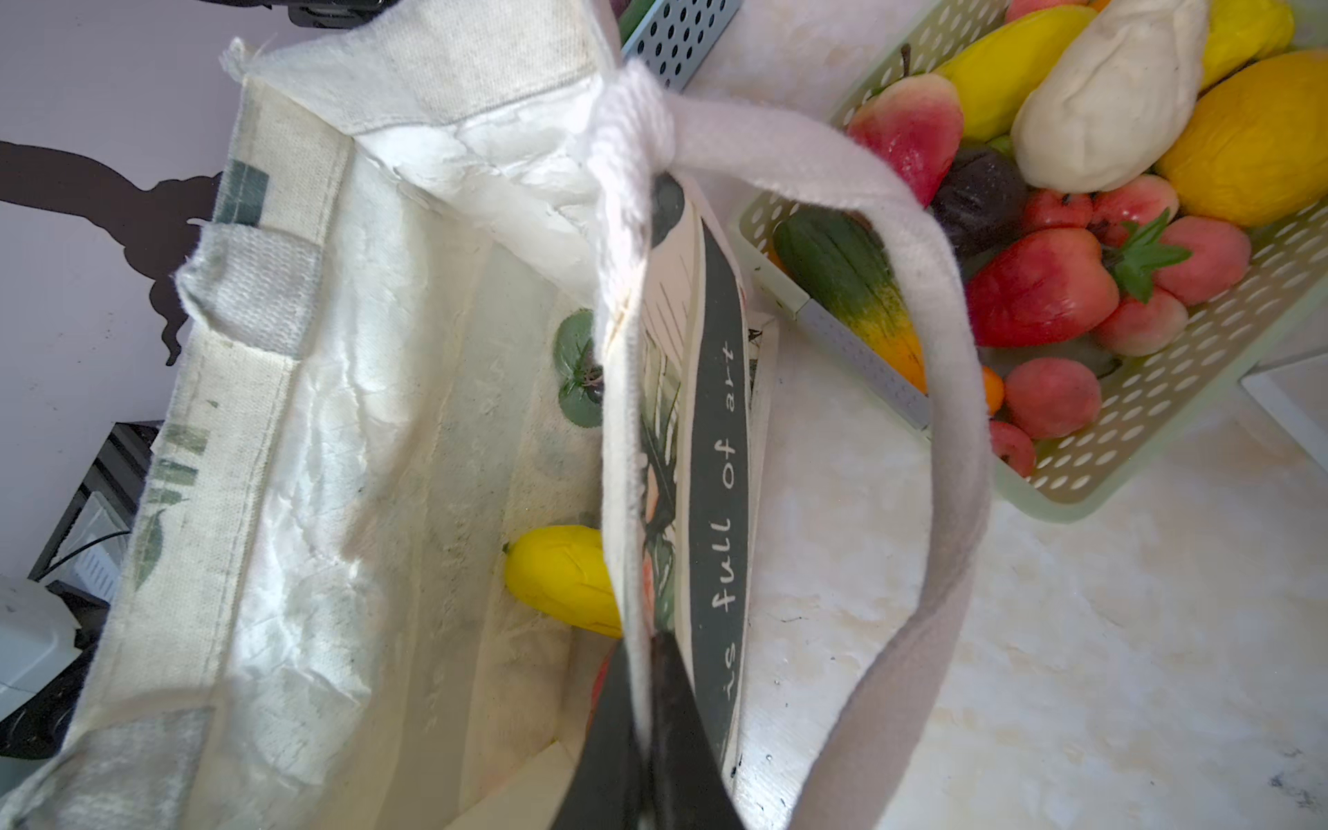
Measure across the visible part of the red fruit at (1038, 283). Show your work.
Actual size ≈ 5.5 cm
Opposite edges: (1026, 236), (1054, 342)
Size in pixels = sqrt((1054 - 1026)^2 + (342 - 236)^2) = 110 px
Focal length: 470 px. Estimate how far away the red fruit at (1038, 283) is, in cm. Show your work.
Depth = focal length * actual size / size in pixels = 470 * 5.5 / 110 = 23.5 cm
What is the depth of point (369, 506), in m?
0.18
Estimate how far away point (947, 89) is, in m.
0.23
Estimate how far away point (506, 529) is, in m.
0.27
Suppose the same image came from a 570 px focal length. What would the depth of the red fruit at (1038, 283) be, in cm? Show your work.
Depth = focal length * actual size / size in pixels = 570 * 5.5 / 110 = 28.5 cm
